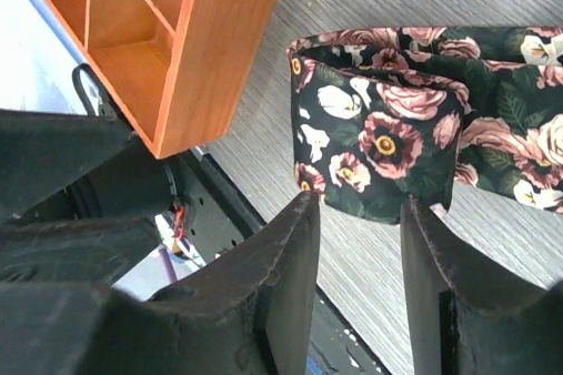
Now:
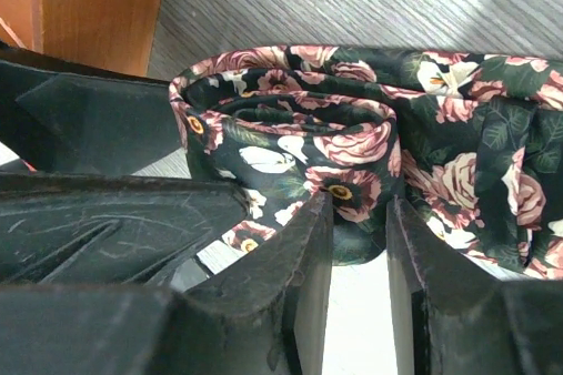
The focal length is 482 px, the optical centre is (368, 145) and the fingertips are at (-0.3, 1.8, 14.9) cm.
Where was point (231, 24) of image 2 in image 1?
[344, 11]
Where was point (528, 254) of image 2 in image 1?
out of view
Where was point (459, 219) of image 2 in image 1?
[548, 179]
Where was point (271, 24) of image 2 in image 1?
[383, 10]
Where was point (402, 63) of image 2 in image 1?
[507, 38]
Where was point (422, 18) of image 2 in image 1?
out of view
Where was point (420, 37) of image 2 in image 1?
[524, 15]
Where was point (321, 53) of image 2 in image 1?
[430, 33]
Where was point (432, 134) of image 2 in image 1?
[531, 100]
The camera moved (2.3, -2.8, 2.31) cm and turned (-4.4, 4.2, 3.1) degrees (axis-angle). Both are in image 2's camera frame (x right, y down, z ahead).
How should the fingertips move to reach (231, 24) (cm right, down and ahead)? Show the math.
Same point in image 1: (344, 11)
Lens distortion: small
With the camera's turn undone = (344, 11) rotated by (4.4, -4.2, -3.1) degrees = (299, -28)
Shift in x = 299 - 231 = 68 px
Pixels from centre = 299 - 368 = -69 px
Depth = (focal length * move right - pixels from centre * move ahead) / shift = (482 * 2.3 - (-69) * 2.31) / 68 = (1108.6 - (-159.39)) / 68 = 1267.99 / 68 = 18.6 cm
Right of the camera = (x - centre x) * depth / focal length = (231 - 368) * 18.6 / 482 = -5.3 cm
Down from the camera = (y - centre y) * depth / focal length = (24 - 145) * 18.6 / 482 = -4.7 cm
From the fingertips = (right, down, depth) - fingertips = (-5.3, -4.7, 18.6) - (-0.3, 1.8, 14.9) = (-5.0, -6.5, 3.7) cm
If I closed now, would that point be between the fingertips? no
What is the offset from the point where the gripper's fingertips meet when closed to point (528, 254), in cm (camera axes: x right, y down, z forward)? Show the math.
Same point in image 1: out of view, so can't triangulate
Depth by eye ~ 13.4 cm
Right of the camera = (x - centre x) * depth / focal length = (528 - 368) * 13.4 / 482 = 4.4 cm
Down from the camera = (y - centre y) * depth / focal length = (254 - 145) * 13.4 / 482 = 3.0 cm
From the fingertips = (right, down, depth) - fingertips = (4.4, 3.0, 13.4) - (-0.3, 1.8, 14.9) = (4.7, 1.2, -1.5) cm
If I closed now, would that point be between the fingertips? maybe
